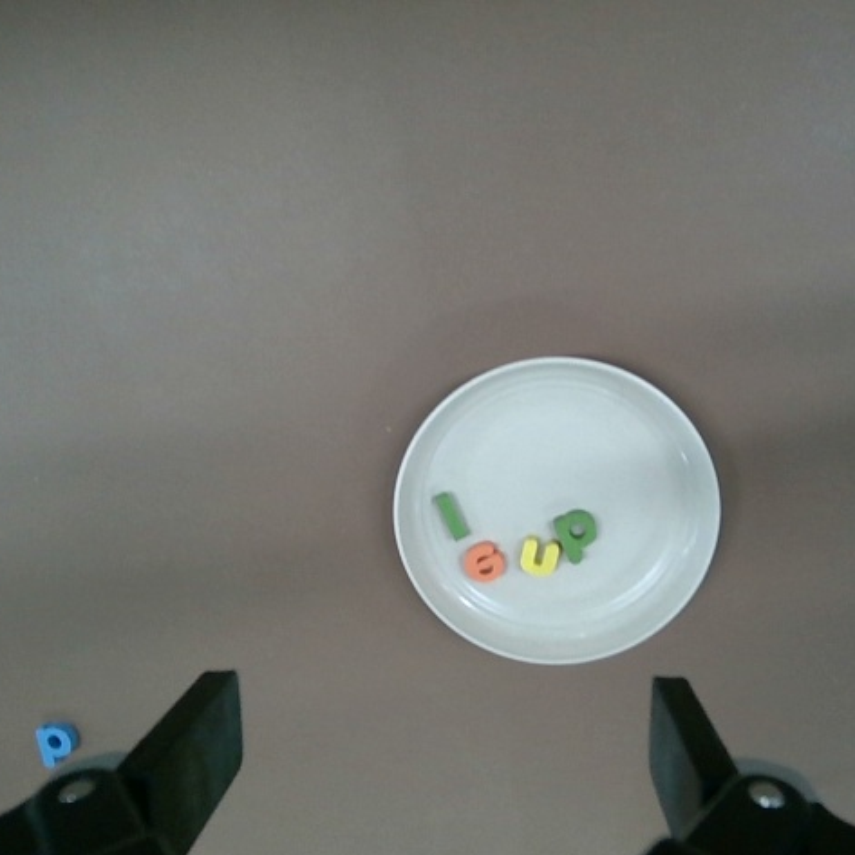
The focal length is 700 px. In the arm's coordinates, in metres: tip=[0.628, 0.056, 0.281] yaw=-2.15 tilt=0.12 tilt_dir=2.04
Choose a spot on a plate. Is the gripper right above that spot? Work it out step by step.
Plate: pixel (543, 438)
Going straight down, the gripper lands at: (503, 433)
Gap right in the picture ~ 0.025 m
Gap up in the picture ~ -0.003 m
Picture right, in the arm's axes = (cos(yaw), sin(yaw)) = (cos(-2.15), sin(-2.15)) = (-0.547, -0.837)
Picture up, in the arm's axes = (-sin(yaw), cos(yaw)) = (0.837, -0.547)
Move = gap right * picture right + gap up * picture up = 0.025 * (-0.547, -0.837) + (-0.003) * (0.837, -0.547) = (-0.016, -0.019) m
Target = tip + move = (0.628, 0.056) + (-0.016, -0.019) = (0.612, 0.037) m
Length of the move = sqrt((-0.016)**2 + (-0.019)**2) = 0.025 m
Lined up (within 0.02 m)? 0.025 >= 0.02, so no
